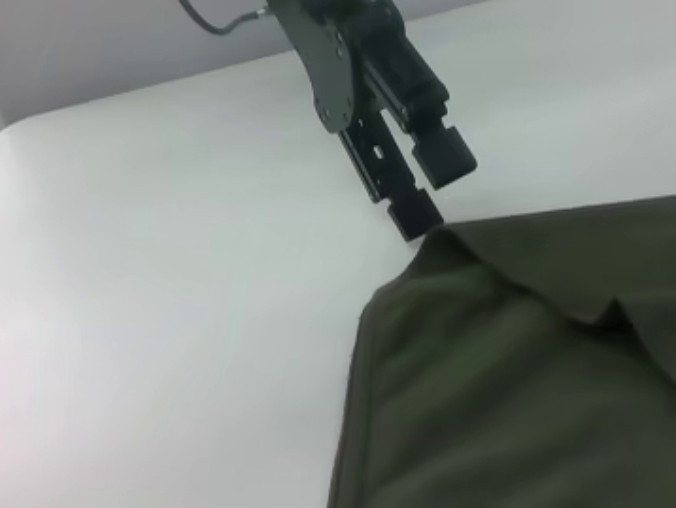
Looking through the camera, the point at (274, 384) is about 43.0 centimeters away.
In this image, the depth of the shirt at (635, 420) is roughly 37.1 centimeters.
Of the point at (155, 155) and the point at (59, 442), the camera is farther from the point at (155, 155).
